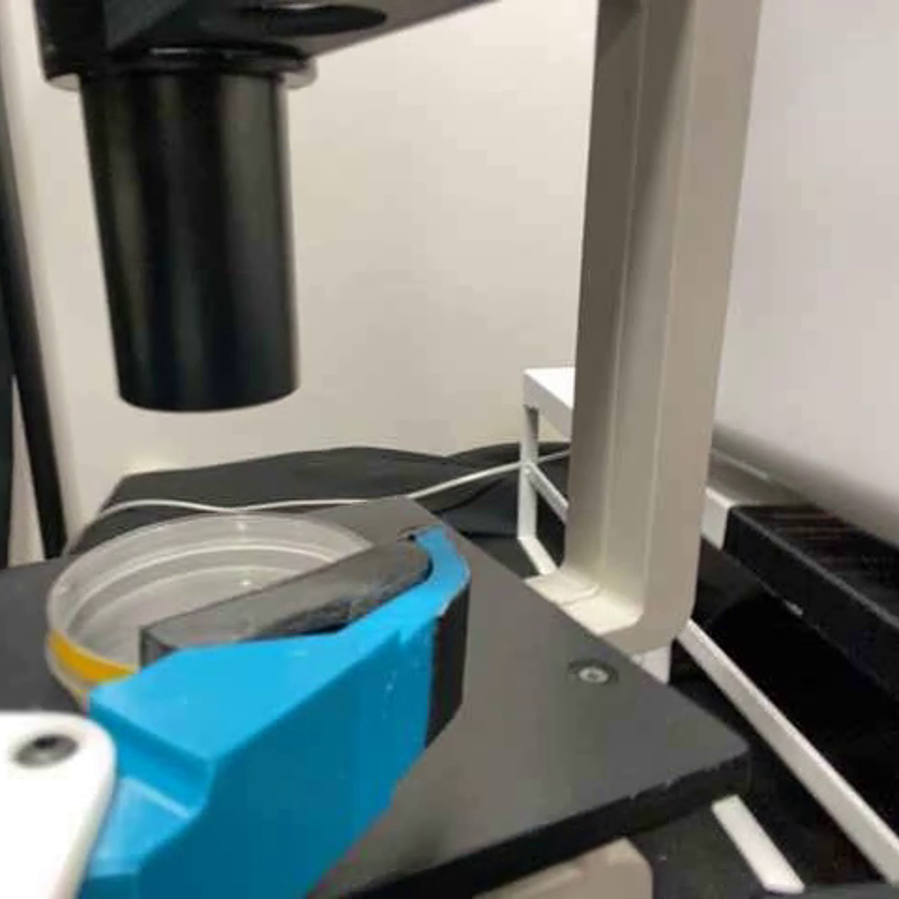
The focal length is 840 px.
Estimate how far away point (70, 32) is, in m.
0.161
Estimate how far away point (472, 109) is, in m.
0.911
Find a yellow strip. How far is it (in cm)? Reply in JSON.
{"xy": [94, 669], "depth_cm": 19.7}
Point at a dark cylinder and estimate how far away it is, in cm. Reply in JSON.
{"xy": [190, 150], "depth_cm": 17.0}
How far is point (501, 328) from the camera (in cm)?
97.8
